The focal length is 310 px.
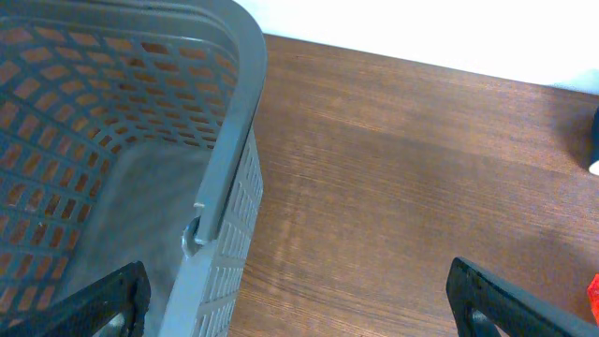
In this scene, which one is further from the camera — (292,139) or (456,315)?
(292,139)

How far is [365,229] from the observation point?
435mm

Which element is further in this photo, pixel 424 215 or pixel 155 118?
pixel 424 215

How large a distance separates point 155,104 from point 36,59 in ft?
0.373

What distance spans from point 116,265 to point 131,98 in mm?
230

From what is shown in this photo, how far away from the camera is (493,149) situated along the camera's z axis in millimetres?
462

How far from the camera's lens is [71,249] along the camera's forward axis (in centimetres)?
40.8

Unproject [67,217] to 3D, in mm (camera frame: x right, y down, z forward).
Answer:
(-306, 63, 394)

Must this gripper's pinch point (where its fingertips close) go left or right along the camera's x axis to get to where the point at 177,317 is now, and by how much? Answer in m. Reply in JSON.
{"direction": "left", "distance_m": 0.064}

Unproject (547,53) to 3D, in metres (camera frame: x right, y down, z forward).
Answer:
(0.364, -0.171, 0.445)

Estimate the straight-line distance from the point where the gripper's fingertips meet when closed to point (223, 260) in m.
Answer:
0.174

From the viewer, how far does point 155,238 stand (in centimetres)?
42.8

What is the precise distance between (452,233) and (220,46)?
0.382 meters

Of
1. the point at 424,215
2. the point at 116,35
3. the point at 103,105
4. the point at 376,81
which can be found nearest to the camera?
the point at 116,35

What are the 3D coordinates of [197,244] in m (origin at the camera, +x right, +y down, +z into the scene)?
(-0.057, 0.041, 0.167)

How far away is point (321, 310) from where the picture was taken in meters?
0.402

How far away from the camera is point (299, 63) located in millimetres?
544

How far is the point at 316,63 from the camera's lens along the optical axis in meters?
0.541

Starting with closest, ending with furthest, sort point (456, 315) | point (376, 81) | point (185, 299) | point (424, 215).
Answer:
point (456, 315)
point (185, 299)
point (424, 215)
point (376, 81)

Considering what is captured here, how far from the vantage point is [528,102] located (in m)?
0.485

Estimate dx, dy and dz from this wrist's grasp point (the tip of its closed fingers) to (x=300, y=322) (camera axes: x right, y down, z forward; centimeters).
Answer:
(0.0, 16.8, 30.4)

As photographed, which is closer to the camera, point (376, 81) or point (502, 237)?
point (502, 237)

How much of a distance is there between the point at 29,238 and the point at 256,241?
0.265 m

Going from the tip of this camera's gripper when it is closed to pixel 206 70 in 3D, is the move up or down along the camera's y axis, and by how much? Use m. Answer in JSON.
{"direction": "up", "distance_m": 0.129}

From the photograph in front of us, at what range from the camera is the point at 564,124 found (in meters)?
0.467

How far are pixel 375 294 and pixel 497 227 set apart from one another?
0.197 metres

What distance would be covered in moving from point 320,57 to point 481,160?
0.316 meters
